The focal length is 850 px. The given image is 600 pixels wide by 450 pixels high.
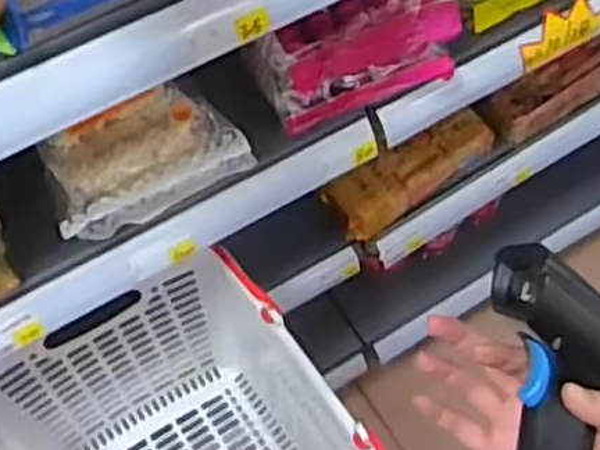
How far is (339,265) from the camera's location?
108.1cm

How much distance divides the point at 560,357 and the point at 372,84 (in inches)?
17.47

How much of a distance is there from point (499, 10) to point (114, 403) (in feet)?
2.01

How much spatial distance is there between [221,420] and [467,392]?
1.955 ft

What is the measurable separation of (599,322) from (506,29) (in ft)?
1.71

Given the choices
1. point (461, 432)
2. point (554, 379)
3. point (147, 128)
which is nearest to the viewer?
point (554, 379)

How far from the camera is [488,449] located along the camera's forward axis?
47.6 cm

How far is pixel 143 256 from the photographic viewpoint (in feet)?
2.61

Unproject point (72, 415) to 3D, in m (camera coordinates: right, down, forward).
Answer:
(-0.257, 0.219, 0.979)

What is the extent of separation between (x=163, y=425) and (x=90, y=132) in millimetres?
444

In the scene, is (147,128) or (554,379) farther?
(147,128)

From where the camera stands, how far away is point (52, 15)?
549 millimetres

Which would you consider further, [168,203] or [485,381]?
[168,203]

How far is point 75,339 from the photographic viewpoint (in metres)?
0.92

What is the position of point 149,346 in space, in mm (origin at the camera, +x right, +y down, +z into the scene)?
(-172, 141, 988)

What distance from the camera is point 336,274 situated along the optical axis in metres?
1.07

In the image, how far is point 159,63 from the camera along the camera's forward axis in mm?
602

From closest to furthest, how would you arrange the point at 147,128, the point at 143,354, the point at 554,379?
the point at 554,379
the point at 147,128
the point at 143,354

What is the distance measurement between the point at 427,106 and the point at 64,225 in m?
0.36

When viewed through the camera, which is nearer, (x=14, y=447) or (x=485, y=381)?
(x=485, y=381)

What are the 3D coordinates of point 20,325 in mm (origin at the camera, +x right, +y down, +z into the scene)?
(-246, 90, 770)

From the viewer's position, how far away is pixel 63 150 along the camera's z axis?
0.73m

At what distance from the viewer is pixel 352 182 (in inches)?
41.51
